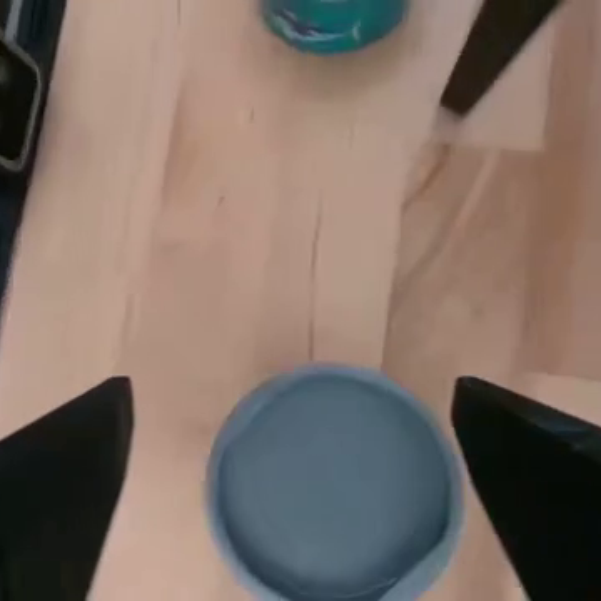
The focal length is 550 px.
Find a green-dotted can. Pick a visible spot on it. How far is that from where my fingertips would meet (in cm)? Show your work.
Where the fingertips would meet: pixel (300, 396), depth ≈ 10.9 cm
Green-dotted can: pixel (326, 25), depth ≈ 19.0 cm
Forward = object depth - fingertip depth = 19.0 - 10.9 = 8.1 cm
Right of the fingertips ≈ 1.7 cm
Down from the fingertips ≈ -11.6 cm
Straight-line distance = √(forward² + right² + down²) = √(8.1² + 1.7² + (-11.6)²) = 14.2 cm
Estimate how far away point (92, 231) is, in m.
0.21
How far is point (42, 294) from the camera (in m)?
0.21
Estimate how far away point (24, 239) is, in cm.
21.6
